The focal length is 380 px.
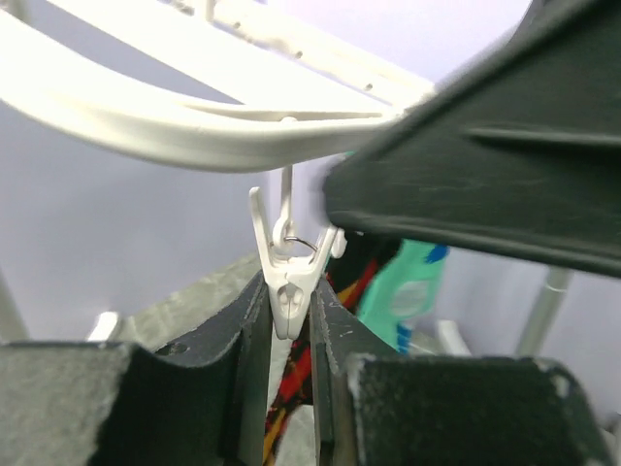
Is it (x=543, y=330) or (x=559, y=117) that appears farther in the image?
(x=543, y=330)

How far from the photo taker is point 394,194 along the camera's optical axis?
7.9 centimetres

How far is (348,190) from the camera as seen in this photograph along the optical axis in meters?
0.08

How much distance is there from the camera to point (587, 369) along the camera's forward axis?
551mm

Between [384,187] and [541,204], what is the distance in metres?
0.03

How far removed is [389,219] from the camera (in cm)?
8.0

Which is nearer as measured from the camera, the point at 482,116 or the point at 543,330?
the point at 482,116

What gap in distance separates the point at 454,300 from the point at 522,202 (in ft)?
2.05

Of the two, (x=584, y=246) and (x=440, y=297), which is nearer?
(x=584, y=246)

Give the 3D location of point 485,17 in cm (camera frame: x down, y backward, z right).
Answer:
(-27.4, -47.3, 22.2)

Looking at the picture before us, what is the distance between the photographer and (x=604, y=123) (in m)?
0.07

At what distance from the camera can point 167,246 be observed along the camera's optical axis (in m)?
0.70

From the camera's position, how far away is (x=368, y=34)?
0.58 m

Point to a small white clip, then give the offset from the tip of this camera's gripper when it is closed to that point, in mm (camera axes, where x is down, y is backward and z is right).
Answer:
(291, 282), offset (-2, 26, 0)

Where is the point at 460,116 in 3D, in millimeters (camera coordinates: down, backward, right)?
(-23, -74, 30)

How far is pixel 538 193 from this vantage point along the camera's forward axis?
7.3 cm

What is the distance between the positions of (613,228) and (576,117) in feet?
0.07
